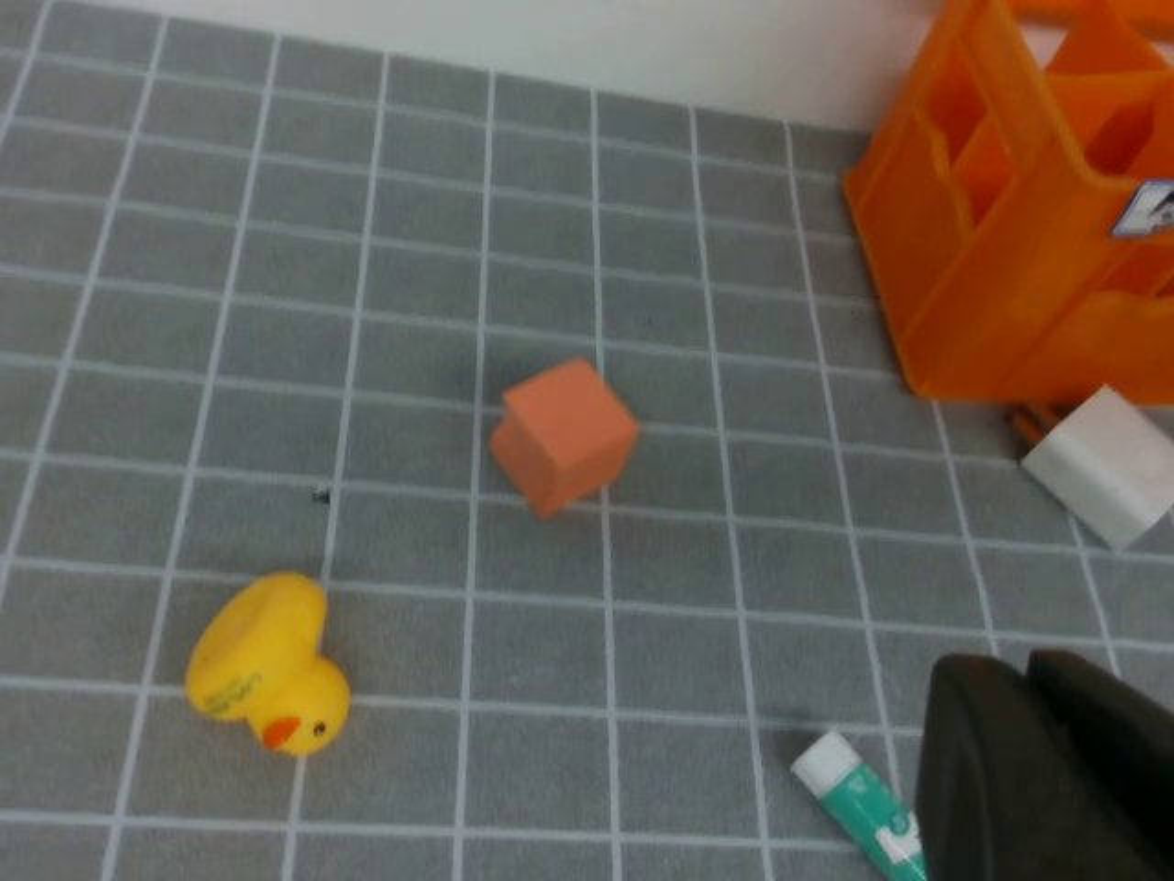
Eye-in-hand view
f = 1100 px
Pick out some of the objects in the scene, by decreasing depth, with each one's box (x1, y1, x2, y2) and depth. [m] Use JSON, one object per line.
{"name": "white block", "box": [1022, 387, 1174, 549], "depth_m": 0.439}
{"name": "orange plastic bin", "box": [844, 0, 1174, 404], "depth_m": 0.432}
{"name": "orange cube", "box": [490, 358, 638, 518], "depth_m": 0.383}
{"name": "green and white tube", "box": [792, 732, 926, 881], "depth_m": 0.357}
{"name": "yellow rubber duck", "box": [185, 573, 350, 756], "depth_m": 0.314}

